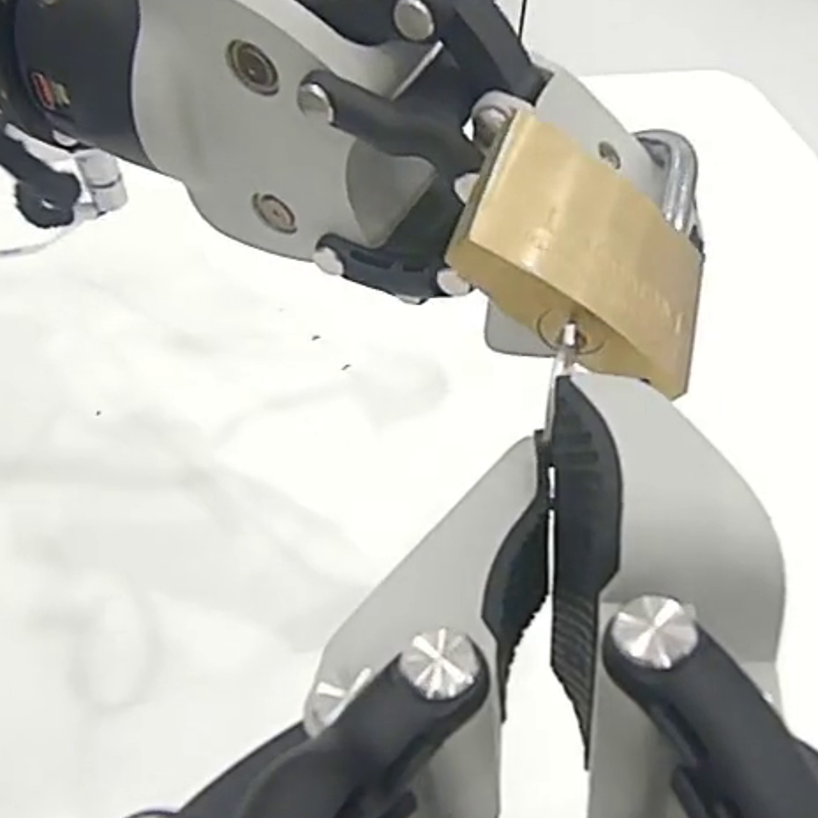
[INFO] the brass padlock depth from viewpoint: 15.8 centimetres
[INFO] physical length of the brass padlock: 5.4 centimetres
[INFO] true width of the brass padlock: 3.7 centimetres
